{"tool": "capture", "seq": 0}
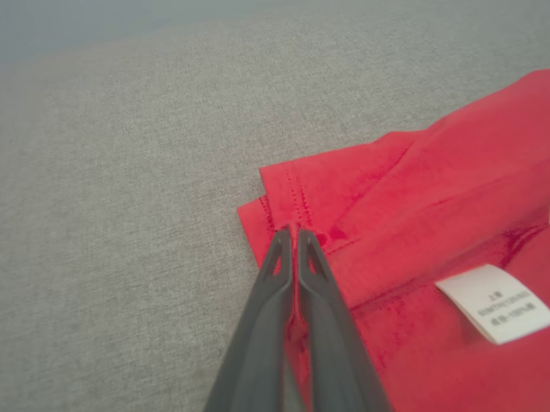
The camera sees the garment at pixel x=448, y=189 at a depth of 11.5 cm.
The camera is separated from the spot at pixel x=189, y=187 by 16.1 cm.
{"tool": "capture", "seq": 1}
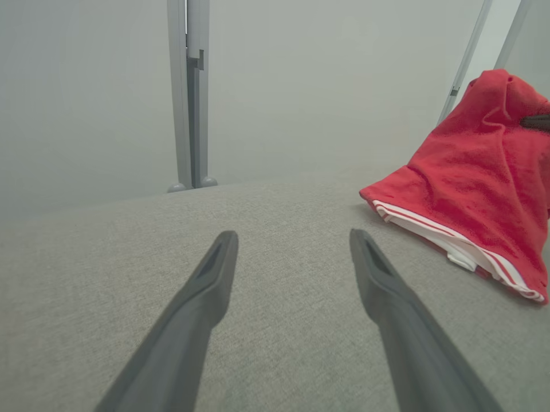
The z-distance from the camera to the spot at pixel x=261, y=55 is 57.6 cm.
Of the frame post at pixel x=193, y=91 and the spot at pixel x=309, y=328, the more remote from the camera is the frame post at pixel x=193, y=91.
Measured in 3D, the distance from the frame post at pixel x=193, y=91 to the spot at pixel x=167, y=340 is 55.4 cm.
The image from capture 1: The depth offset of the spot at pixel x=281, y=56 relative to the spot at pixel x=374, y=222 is 27.0 cm.
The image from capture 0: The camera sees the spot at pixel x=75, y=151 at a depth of 18.7 cm.
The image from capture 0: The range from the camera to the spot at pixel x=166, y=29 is 28.9 cm.
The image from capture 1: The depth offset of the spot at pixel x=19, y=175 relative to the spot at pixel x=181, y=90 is -8.3 cm.
